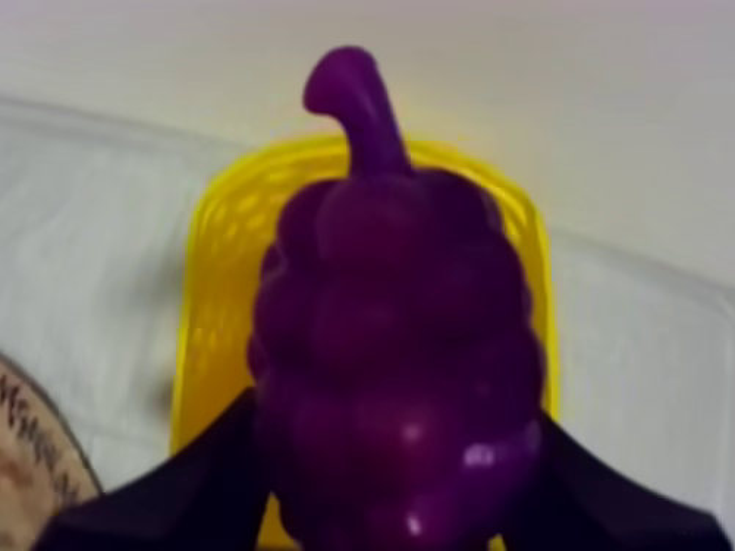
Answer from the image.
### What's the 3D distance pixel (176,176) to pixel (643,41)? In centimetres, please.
29.5 cm

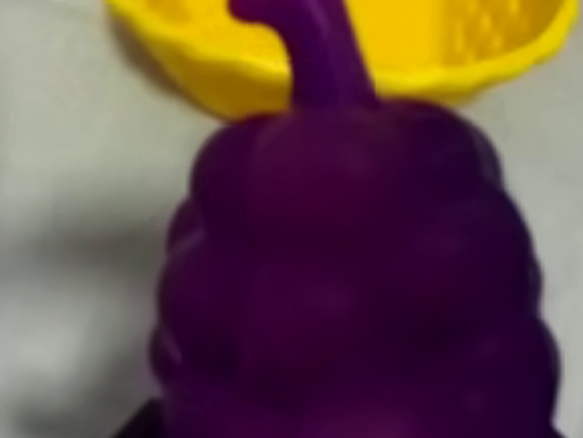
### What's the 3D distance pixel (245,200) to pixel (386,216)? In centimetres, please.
1.8 cm

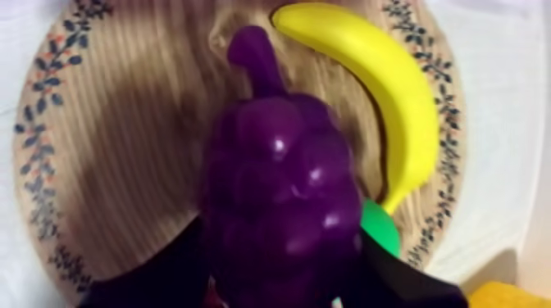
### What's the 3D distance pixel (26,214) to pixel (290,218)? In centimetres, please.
15.6 cm

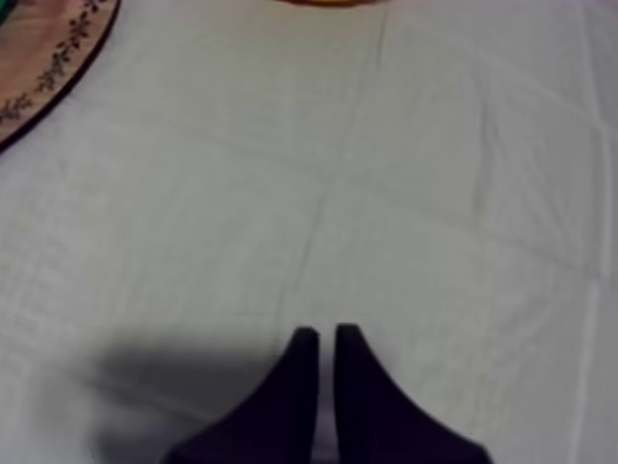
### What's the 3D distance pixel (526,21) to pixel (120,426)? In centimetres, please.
48.2 cm

